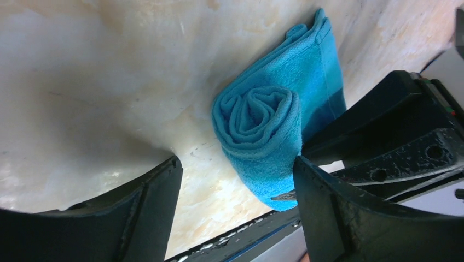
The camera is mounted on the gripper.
Would you say the turquoise towel seen at [282, 100] is left or right of the gripper?
Right

